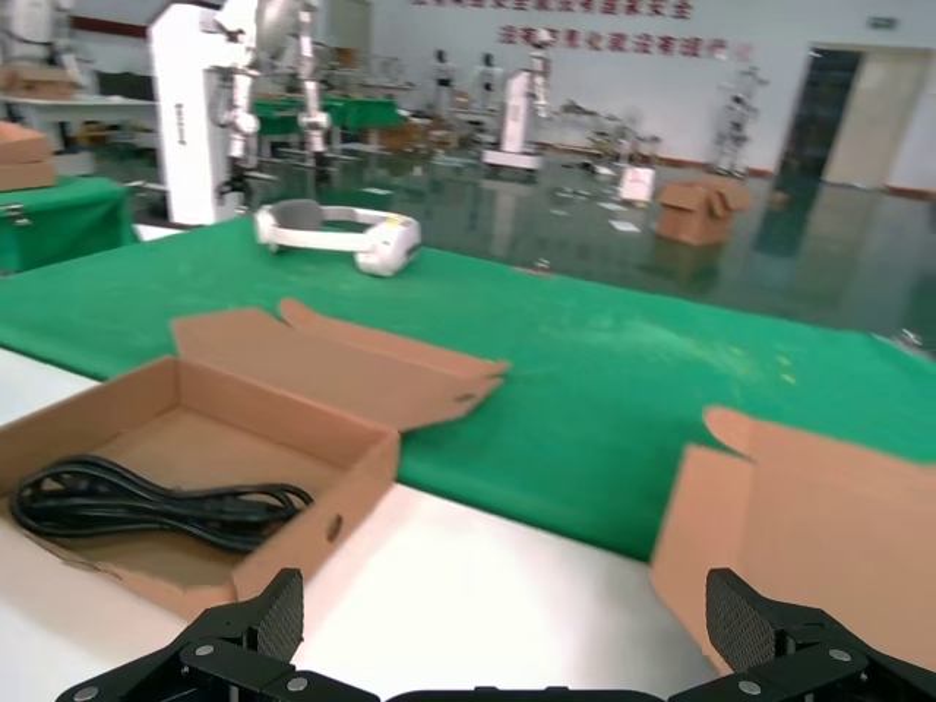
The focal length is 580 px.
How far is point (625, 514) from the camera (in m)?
0.442
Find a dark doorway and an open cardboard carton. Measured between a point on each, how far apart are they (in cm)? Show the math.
Dark doorway: at (827, 110), depth: about 510.8 cm
Open cardboard carton: at (701, 209), depth: about 335.2 cm
Difference across the image: about 229.8 cm
Depth difference = 510.8 - 335.2 = 175.6 cm
Straight-line distance = sqrt(difference across the image^2 + depth difference^2) = sqrt(229.8^2 + 175.6^2) = 289.2 cm
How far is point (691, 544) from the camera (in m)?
0.329
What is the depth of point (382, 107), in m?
5.555
